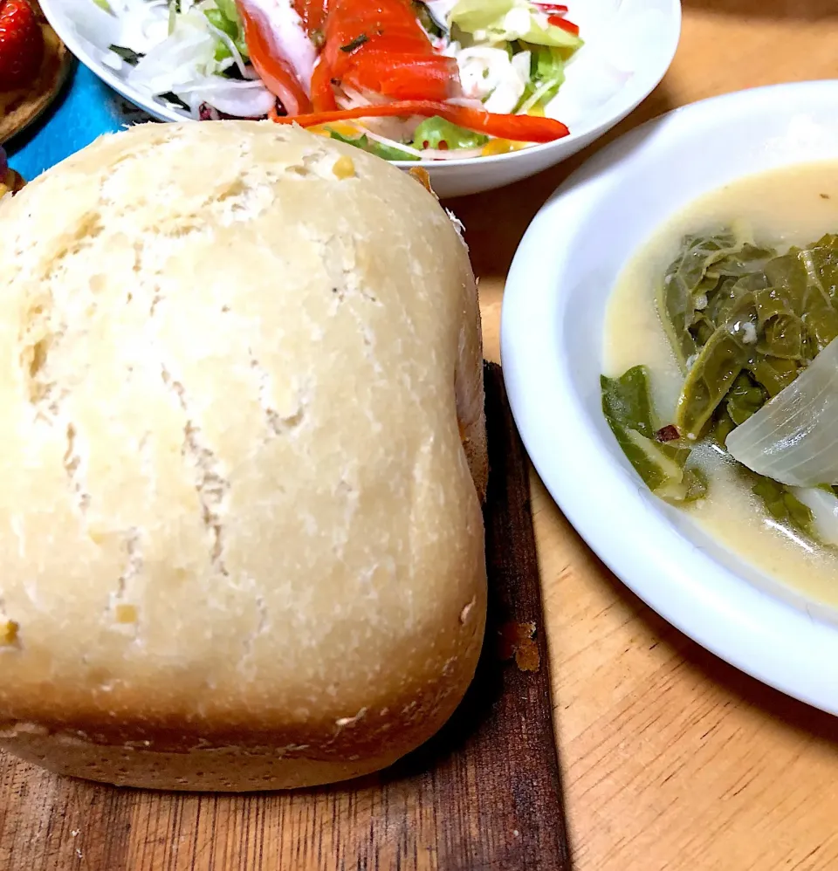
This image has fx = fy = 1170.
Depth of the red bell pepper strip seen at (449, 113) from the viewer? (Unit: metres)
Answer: about 0.412 m
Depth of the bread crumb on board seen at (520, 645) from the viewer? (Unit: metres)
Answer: about 0.326 m
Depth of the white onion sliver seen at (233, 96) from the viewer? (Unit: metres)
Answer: about 0.426 m
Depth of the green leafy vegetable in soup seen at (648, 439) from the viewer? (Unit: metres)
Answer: about 0.361 m
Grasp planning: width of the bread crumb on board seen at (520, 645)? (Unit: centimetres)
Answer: about 1.1 cm
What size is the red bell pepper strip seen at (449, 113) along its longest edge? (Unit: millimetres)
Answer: about 103 mm
